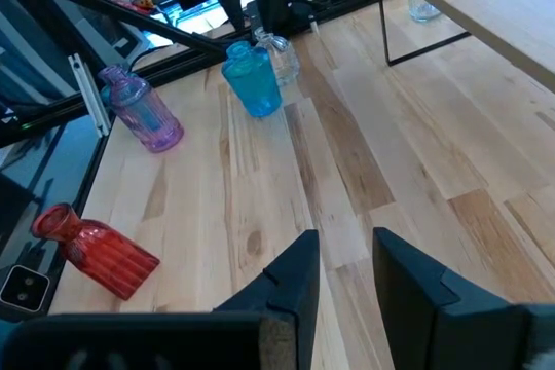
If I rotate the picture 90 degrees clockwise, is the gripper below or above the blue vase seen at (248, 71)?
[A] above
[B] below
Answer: [B]
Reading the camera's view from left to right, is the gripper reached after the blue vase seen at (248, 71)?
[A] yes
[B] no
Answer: [A]
